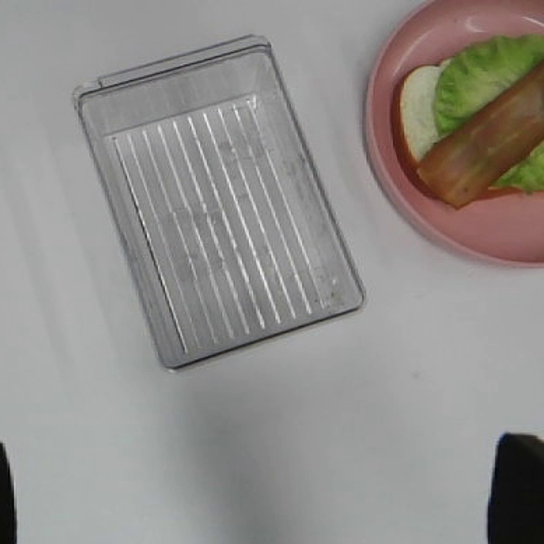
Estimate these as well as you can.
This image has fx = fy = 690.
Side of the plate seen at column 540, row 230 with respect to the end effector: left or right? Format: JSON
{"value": "right"}
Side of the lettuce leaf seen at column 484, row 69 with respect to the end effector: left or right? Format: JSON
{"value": "right"}
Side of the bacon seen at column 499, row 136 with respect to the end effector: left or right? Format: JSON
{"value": "right"}
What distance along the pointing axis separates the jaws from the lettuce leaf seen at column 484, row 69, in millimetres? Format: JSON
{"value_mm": 406}
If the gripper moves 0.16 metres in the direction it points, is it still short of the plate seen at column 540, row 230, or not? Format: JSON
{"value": true}
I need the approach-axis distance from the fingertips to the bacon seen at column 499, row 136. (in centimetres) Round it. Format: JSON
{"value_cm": 37}
